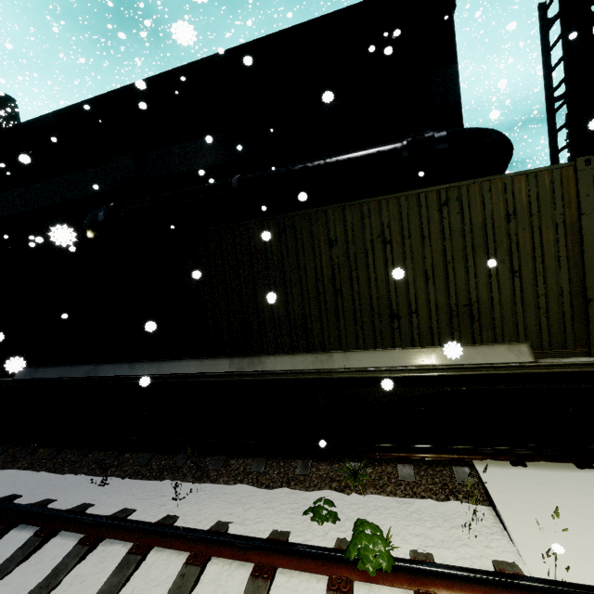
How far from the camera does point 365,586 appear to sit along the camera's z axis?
280 cm

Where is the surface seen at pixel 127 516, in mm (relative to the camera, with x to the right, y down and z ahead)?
(-2301, 2982, 4035)

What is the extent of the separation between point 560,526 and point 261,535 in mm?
3254

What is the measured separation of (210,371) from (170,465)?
181 cm

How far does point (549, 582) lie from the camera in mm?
2436

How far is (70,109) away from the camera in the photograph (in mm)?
11680

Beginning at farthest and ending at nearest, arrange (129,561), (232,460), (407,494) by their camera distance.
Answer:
(232,460) > (407,494) > (129,561)

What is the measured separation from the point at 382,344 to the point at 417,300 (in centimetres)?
88

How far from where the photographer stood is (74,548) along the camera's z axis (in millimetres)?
3516

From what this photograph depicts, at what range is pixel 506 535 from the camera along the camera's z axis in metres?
3.21

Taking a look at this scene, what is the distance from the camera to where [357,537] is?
2787 millimetres

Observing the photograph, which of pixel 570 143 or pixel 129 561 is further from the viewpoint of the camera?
pixel 570 143

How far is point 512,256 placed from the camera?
4.20 meters

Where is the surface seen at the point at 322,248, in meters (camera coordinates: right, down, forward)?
(0.42, -0.81, 4.93)

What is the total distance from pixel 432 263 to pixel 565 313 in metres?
1.84

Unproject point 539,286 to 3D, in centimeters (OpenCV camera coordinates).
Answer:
(337, -15, 413)

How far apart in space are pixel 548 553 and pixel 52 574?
5.02 metres

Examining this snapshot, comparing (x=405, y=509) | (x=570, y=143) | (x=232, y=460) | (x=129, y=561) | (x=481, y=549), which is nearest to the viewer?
(x=481, y=549)

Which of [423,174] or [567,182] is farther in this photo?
[423,174]

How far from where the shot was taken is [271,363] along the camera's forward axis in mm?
5121

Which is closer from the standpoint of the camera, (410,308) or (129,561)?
(129,561)

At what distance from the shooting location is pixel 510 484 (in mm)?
3812

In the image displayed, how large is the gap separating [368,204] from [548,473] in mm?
4461
